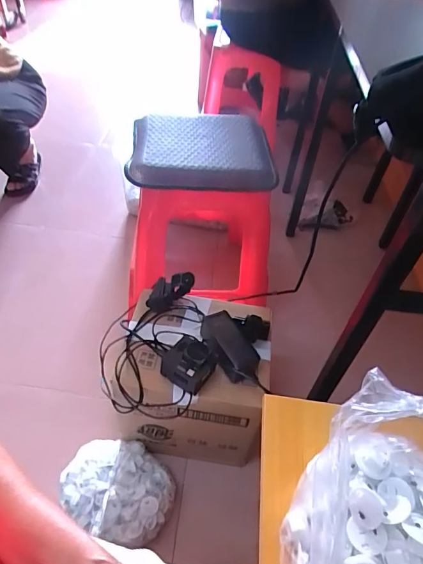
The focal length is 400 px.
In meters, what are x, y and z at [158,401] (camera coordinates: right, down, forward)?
(-0.092, 0.207, 0.696)

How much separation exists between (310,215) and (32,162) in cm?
112.7

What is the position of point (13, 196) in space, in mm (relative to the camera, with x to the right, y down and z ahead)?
(-760, -328, 1547)

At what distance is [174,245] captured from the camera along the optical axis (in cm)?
160.9

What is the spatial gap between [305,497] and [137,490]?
516 mm

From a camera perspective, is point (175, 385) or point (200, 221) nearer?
point (175, 385)

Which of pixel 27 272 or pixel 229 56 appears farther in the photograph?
pixel 229 56

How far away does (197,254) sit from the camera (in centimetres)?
159.4

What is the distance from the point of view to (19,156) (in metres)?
1.39

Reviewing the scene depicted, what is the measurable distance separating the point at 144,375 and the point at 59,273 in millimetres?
899

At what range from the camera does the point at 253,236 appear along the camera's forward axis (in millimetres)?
1056

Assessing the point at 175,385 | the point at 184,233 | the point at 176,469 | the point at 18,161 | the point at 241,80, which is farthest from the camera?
the point at 241,80

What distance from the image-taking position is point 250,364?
0.74 meters

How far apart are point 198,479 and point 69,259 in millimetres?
908

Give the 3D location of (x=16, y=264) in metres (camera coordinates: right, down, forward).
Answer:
(-0.713, -0.064, 1.476)

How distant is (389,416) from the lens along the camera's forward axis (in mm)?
322

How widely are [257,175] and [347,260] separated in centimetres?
62.0

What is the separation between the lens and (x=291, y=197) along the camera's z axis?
164.3cm

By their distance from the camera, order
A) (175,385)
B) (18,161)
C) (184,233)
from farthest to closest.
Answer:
(184,233), (18,161), (175,385)

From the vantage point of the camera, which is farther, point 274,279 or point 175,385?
point 274,279

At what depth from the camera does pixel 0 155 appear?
1.38 meters

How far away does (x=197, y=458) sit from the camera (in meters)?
0.92

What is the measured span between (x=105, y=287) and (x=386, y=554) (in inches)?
49.70
